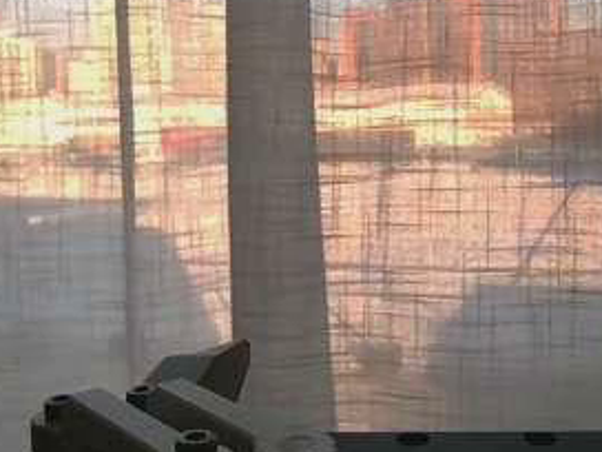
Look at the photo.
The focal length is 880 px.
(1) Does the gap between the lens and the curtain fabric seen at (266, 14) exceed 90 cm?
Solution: yes
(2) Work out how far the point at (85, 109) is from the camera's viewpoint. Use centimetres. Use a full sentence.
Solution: The distance between the lens and the point at (85, 109) is 172.2 cm.
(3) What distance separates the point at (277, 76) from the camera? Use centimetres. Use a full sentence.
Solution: The distance between the lens and the point at (277, 76) is 149.6 cm.
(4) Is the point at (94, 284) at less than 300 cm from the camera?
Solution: yes
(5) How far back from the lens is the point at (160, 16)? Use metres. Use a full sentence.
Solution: Along the camera's viewing axis, the point at (160, 16) is 1.642 m out.
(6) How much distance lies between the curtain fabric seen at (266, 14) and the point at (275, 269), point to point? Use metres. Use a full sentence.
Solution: A string stretched from the curtain fabric seen at (266, 14) to the point at (275, 269) would measure 0.436 m.
